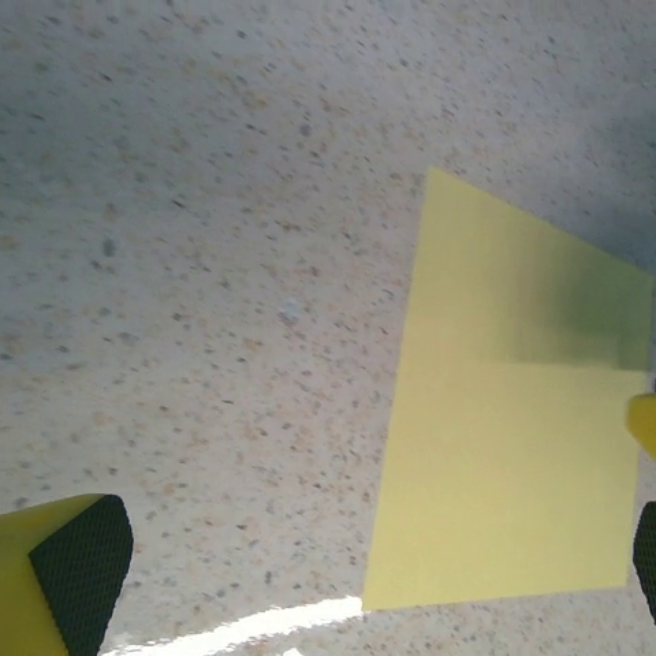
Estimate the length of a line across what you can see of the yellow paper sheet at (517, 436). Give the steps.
Real size ~ 19.0 cm
Edges: (492, 598), (551, 225)
Apparent size = sqrt((551 - 492)**2 + (598 - 225)**2) = 378 px
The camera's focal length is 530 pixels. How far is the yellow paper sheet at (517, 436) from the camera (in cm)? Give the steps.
Depth = focal length * real size / apparent size = 530 * 19.0 / 378 = 26.6 cm
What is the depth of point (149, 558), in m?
0.17
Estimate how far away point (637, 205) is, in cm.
33.2
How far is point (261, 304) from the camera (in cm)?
19.2
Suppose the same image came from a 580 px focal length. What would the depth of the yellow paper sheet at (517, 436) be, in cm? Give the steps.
Depth = focal length * real size / apparent size = 580 * 19.0 / 378 = 29.2 cm
